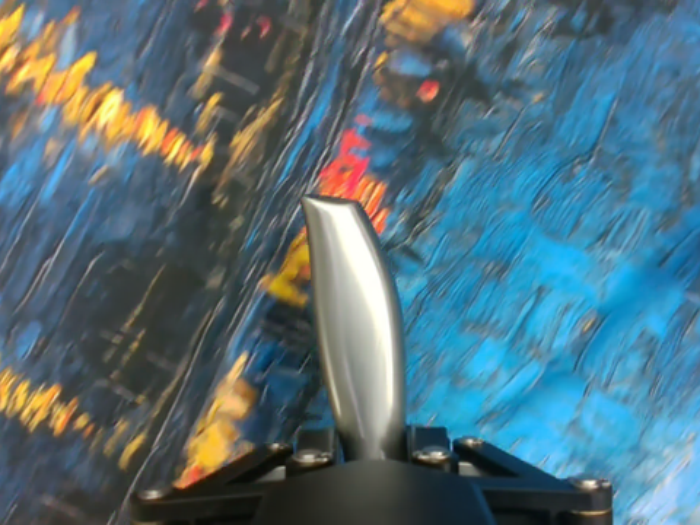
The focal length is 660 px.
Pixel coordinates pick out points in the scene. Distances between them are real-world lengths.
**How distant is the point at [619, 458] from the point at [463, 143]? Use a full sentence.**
The real-world distance between the point at [463, 143] and the point at [619, 458] is approximately 6.2 inches.

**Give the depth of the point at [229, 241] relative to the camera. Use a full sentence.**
The depth of the point at [229, 241] is 11.8 inches.

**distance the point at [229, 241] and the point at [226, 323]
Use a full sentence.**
Going straight from the point at [229, 241] to the point at [226, 323] covers 1.5 inches.

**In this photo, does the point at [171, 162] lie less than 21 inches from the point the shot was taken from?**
yep

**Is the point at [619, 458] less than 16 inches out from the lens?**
yep

